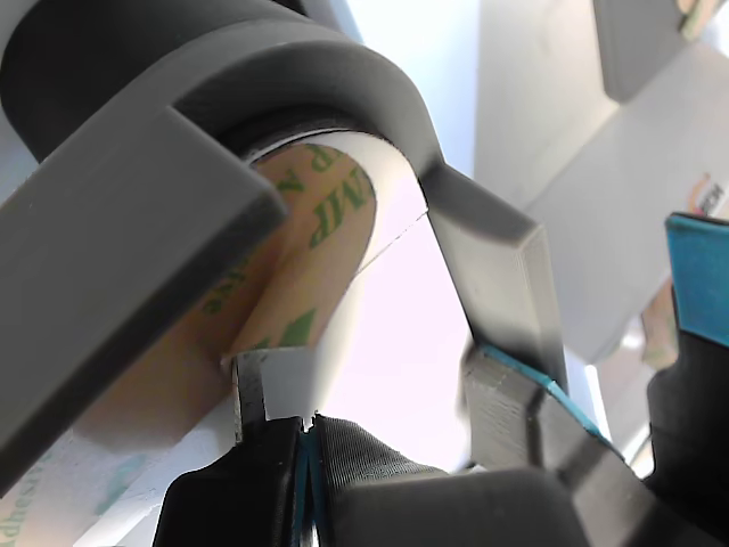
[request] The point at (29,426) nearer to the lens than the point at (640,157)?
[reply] yes
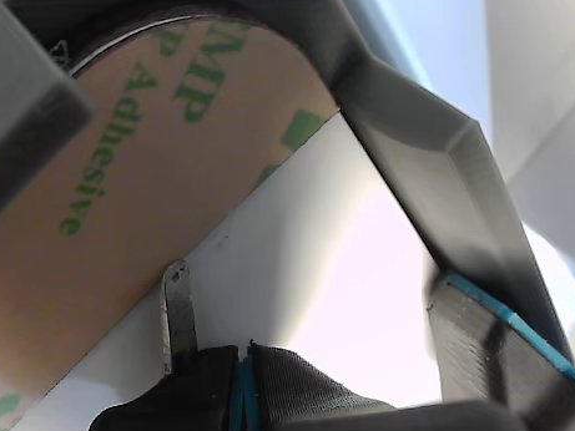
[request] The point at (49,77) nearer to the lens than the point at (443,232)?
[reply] yes
